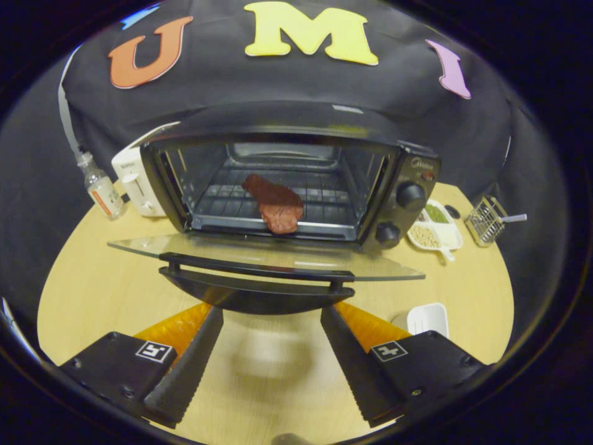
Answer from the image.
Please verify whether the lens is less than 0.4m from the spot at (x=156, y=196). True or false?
True.
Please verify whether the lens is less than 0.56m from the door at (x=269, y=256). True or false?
True.
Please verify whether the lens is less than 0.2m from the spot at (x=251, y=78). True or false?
False.
